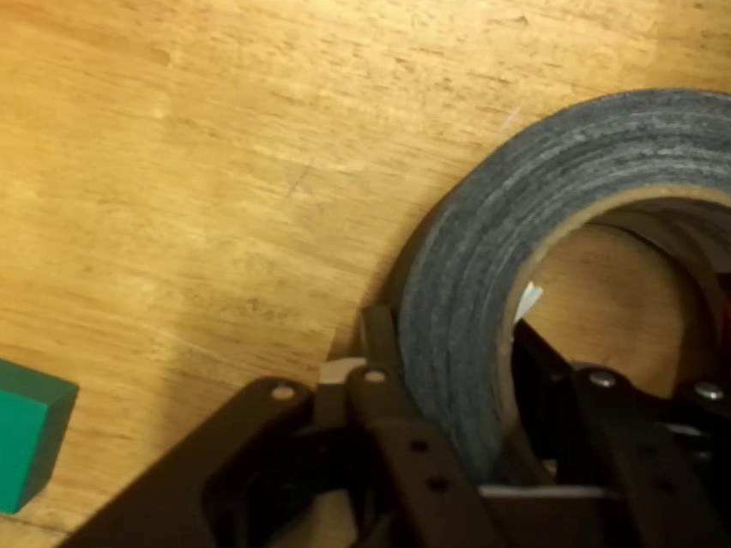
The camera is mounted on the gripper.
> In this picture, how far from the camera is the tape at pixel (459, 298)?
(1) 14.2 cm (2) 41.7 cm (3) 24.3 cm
1
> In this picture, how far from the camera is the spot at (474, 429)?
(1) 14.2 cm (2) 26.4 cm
1
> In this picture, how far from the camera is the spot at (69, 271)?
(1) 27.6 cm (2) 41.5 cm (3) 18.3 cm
3
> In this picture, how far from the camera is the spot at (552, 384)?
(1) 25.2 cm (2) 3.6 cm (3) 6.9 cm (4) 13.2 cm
4
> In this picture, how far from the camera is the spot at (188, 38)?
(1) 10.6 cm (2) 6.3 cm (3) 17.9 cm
3
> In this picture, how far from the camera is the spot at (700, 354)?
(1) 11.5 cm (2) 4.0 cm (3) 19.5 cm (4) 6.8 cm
3
